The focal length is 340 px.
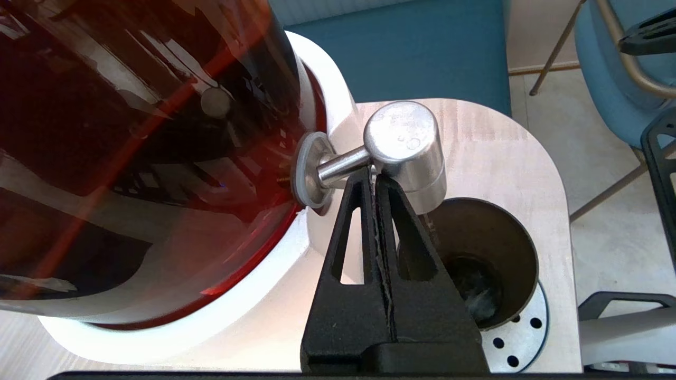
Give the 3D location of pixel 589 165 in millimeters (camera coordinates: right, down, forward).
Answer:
(802, -93, 1091)

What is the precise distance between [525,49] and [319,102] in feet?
4.263

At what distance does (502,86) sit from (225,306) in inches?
34.16

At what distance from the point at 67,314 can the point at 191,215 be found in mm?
67

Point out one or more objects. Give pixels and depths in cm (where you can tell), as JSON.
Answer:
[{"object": "cup", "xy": [491, 238]}, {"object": "tap", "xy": [406, 140], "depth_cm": 11.4}]

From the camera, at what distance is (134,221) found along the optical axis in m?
0.112

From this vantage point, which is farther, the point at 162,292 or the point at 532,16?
the point at 532,16

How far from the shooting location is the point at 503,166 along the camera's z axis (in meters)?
0.382

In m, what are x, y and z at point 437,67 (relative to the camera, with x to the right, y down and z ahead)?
(0.257, -0.332, 0.895)

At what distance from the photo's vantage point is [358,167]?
0.425 feet

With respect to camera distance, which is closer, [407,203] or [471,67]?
[407,203]

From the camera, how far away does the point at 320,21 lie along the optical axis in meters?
1.126

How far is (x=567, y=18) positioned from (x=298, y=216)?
1.289m

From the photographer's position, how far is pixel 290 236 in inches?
5.86

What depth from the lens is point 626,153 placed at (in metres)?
1.076

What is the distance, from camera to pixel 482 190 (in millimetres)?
376

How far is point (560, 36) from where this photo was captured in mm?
1119

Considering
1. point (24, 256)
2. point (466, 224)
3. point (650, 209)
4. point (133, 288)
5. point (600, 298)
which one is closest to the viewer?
point (24, 256)
